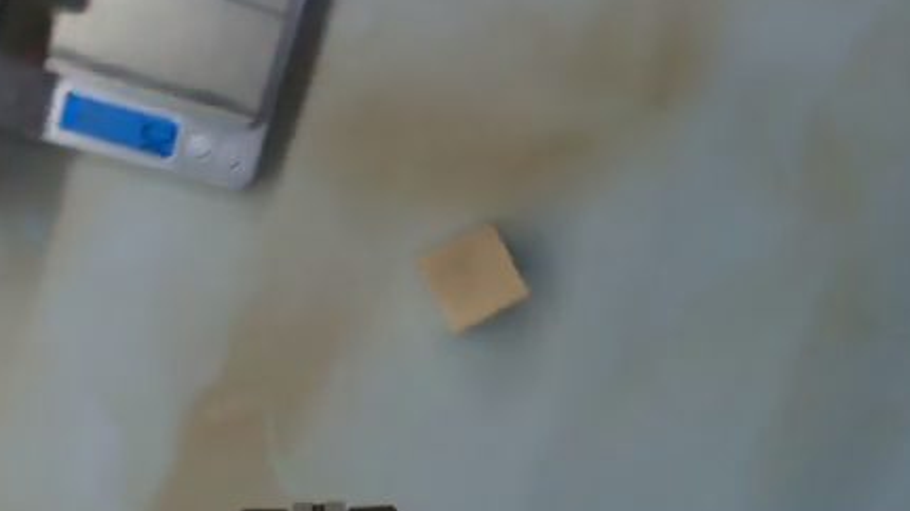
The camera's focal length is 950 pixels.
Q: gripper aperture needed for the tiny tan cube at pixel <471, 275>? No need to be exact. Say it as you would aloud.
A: Three centimetres.
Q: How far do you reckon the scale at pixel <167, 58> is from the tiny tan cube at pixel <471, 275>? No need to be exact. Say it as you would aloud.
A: Fourteen centimetres.
